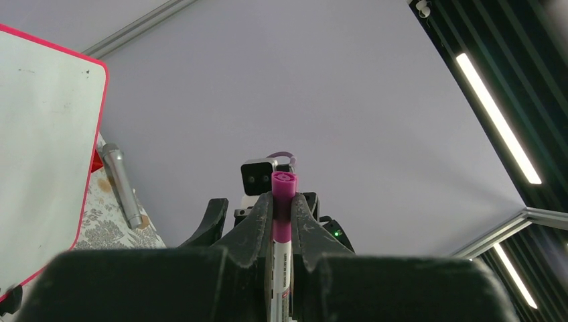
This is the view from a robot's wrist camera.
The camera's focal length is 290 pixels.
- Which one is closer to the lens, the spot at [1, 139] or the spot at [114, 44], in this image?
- the spot at [1, 139]
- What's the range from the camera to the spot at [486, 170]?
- 33.2 in
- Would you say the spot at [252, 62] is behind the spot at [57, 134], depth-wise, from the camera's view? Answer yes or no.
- yes
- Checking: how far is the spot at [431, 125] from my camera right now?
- 33.1 in
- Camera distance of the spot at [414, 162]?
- 33.0 in
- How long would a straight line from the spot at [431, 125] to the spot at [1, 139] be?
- 35.7 in
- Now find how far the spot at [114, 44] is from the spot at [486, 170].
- 44.9 in
